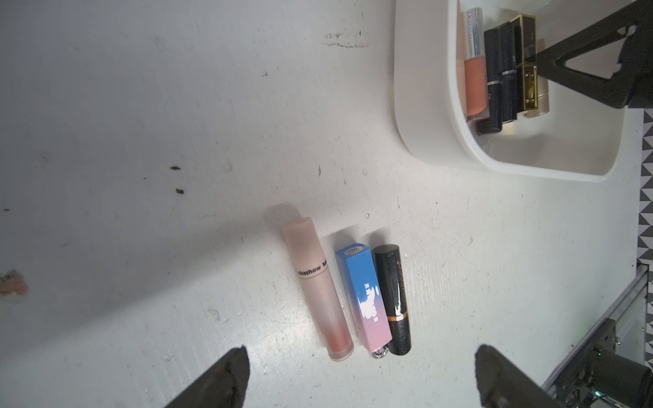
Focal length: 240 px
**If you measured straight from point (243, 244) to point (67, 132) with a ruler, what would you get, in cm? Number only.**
8.7

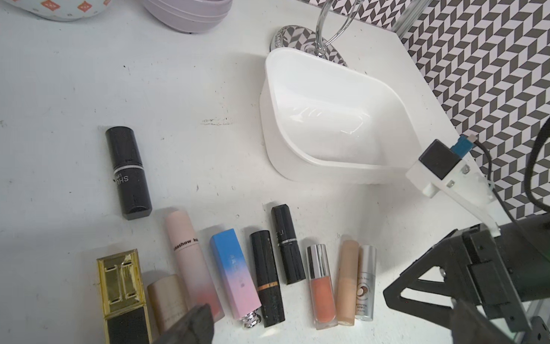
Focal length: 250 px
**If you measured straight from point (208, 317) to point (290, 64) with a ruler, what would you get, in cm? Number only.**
32.2

